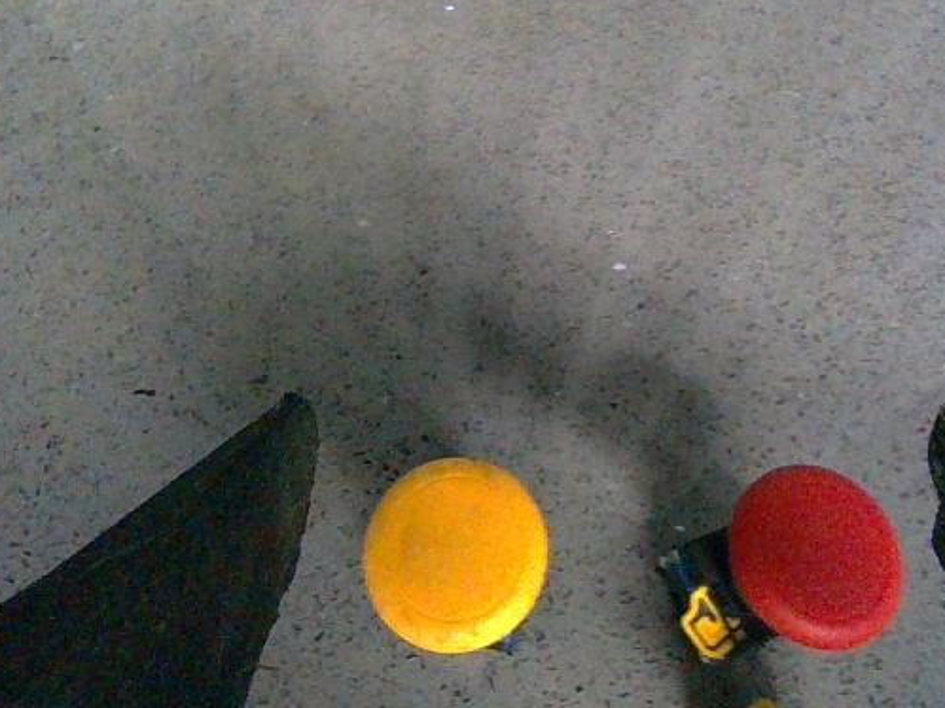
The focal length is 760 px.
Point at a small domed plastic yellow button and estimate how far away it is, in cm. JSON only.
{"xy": [457, 555], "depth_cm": 14.7}
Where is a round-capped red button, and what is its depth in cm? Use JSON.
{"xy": [815, 555], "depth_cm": 15.7}
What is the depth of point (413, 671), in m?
0.202
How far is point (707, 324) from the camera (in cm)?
26.7
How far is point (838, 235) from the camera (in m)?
0.293
